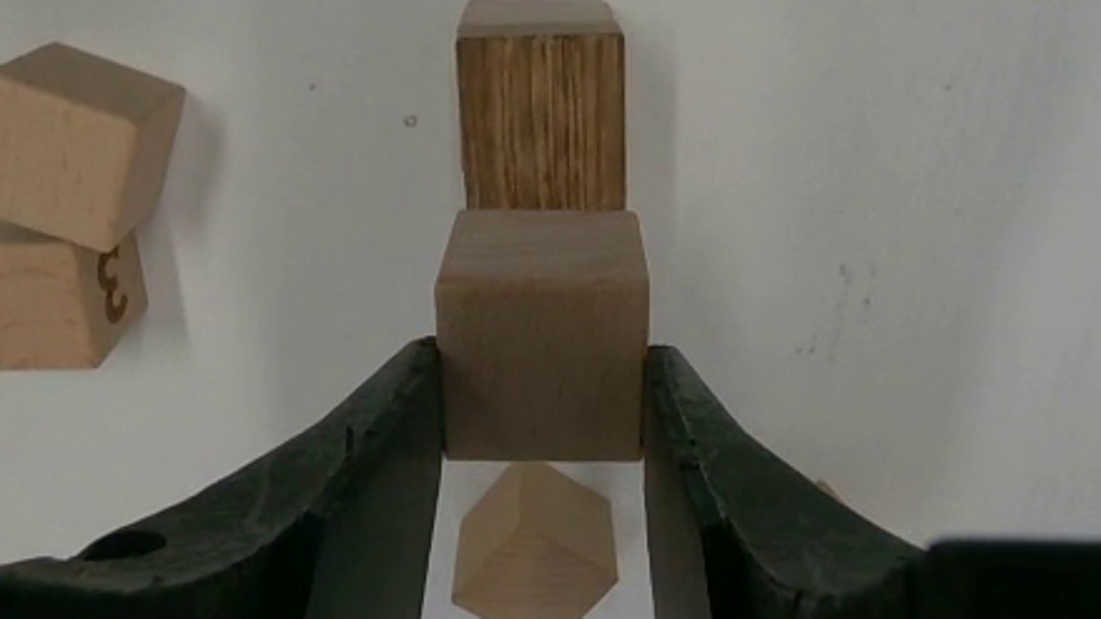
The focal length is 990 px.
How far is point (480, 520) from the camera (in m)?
0.252
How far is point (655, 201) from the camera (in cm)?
23.2
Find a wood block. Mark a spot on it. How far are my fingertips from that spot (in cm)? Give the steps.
Where the fingertips would meet: at (544, 363), depth ≈ 14.9 cm
Wood block: at (76, 126), depth ≈ 19.0 cm
Forward = object depth − fingertip depth = 19.0 − 14.9 = 4.1 cm
Right of the fingertips ≈ -9.2 cm
Down from the fingertips ≈ -4.1 cm
Total distance = √(forward² + right² + down²) = √(4.1² + (-9.2)² + (-4.1)²) = 10.9 cm
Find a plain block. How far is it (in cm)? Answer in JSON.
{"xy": [33, 301], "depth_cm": 20.4}
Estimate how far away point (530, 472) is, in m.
0.255
